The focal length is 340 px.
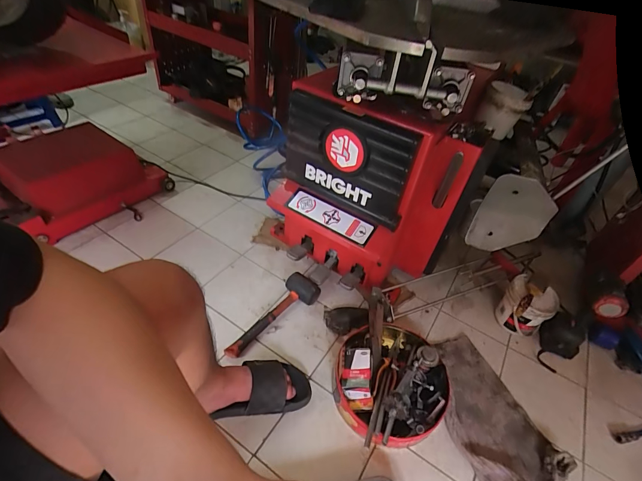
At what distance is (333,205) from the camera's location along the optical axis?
858 millimetres

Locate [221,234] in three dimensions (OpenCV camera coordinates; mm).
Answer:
(-327, -19, 1115)

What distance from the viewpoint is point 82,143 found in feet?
3.980

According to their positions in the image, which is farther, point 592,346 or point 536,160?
point 536,160

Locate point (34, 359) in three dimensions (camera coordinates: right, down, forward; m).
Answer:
(-0.210, 0.088, 0.250)

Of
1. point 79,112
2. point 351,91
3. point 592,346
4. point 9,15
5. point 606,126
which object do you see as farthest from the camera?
point 79,112

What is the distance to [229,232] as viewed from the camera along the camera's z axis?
1.124 metres

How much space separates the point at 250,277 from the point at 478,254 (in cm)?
76.7

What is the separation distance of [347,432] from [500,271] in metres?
0.624

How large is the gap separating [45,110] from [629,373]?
7.257ft

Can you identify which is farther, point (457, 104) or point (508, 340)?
point (508, 340)

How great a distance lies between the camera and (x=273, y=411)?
73.2 centimetres

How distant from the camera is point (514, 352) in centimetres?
91.7

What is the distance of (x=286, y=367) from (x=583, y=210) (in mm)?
1089

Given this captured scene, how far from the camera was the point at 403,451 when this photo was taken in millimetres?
711

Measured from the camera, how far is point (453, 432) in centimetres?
74.5

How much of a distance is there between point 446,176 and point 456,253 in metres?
0.496

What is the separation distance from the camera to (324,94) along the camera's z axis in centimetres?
73.9

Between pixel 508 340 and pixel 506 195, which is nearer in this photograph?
pixel 506 195

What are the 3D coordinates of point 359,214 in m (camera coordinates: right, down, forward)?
(0.096, -0.065, 0.844)

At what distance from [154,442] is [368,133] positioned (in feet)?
2.123

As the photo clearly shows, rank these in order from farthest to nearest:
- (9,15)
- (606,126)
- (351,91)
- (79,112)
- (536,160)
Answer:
1. (79,112)
2. (606,126)
3. (536,160)
4. (9,15)
5. (351,91)

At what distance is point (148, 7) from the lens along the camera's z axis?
150.7 cm
